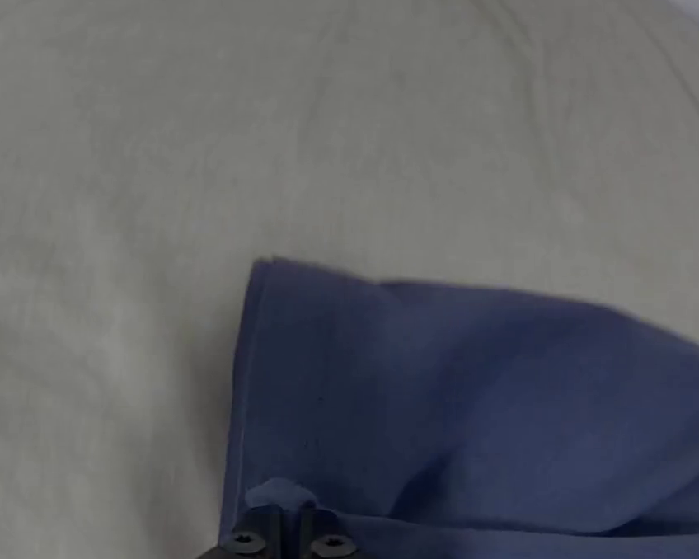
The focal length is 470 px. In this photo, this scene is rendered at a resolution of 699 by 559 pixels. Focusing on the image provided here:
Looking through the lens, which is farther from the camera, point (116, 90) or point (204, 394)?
point (116, 90)

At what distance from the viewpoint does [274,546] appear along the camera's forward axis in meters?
0.084

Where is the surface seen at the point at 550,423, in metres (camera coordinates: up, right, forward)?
(-0.054, 0.079, 0.167)

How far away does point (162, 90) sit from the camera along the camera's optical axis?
0.755 ft

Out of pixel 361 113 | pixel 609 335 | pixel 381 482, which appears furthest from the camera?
pixel 361 113

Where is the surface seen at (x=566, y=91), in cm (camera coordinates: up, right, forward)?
(13.6, 15.9, 30.3)

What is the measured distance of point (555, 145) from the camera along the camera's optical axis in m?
0.259

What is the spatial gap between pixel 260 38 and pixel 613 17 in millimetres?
465

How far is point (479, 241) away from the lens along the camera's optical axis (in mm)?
205

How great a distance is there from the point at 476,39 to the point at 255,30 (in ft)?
0.529

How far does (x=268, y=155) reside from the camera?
21.3 cm

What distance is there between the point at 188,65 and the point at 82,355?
182mm

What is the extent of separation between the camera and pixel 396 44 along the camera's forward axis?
0.288m

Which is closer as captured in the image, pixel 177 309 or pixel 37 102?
pixel 177 309

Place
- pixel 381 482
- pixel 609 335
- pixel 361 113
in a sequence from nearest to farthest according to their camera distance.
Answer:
pixel 381 482 < pixel 609 335 < pixel 361 113

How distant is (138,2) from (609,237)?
34.7cm

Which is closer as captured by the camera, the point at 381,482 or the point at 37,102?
the point at 381,482

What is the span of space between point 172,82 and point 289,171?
0.095m

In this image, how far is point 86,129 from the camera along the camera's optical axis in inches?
8.13

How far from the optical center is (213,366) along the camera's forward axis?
0.511 ft

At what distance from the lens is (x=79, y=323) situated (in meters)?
0.154

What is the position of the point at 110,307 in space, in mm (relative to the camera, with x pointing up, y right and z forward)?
(-10, -89, 160)

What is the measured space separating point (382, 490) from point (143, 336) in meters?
0.099
